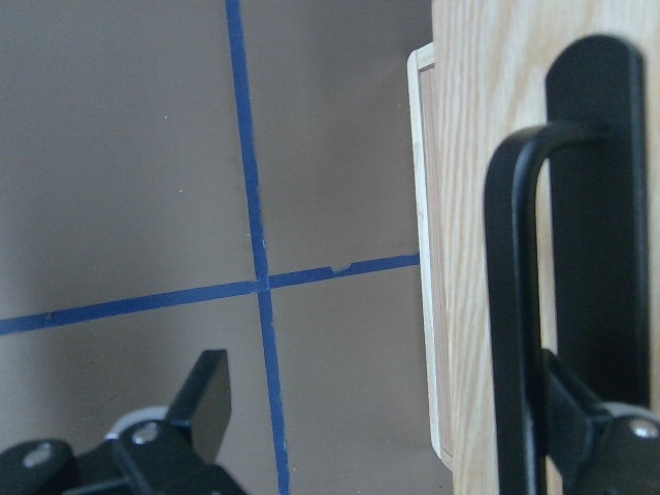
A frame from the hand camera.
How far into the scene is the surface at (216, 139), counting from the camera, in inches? 13.0 in
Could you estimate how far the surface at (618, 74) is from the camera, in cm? 13.6 cm
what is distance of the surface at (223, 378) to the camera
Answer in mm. 136 mm
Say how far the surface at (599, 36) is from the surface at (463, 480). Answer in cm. 17.9 cm
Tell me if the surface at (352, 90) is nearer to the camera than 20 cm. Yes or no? no
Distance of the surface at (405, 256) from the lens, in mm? 393 mm
